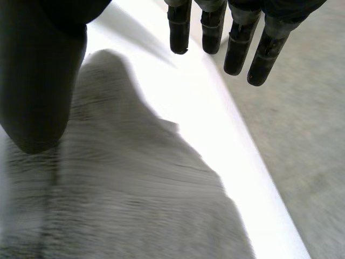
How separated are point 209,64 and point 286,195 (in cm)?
50.2

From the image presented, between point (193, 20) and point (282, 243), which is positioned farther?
point (193, 20)

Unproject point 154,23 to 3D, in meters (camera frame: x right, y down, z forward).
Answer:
(-0.042, -0.273, 0.553)

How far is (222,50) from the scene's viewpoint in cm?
84.8

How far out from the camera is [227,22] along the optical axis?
77.6 cm

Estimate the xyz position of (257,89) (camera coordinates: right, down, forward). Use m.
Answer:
(0.295, -0.129, 0.721)

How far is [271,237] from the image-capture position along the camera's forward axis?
0.43 meters

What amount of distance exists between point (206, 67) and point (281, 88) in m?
0.25

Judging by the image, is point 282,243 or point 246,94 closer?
point 282,243

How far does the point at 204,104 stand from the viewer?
1.725ft

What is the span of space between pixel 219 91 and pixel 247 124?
143 millimetres

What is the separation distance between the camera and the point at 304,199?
564 mm

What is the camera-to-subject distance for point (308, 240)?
0.54m

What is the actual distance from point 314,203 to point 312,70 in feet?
1.23

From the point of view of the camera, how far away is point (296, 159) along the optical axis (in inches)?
23.53

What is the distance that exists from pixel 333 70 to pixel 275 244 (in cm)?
49.3

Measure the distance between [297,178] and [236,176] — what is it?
0.26 m

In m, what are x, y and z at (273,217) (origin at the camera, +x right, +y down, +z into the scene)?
(0.240, 0.208, 0.490)

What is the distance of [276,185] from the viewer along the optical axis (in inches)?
24.17

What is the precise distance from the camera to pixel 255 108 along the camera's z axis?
2.330 feet
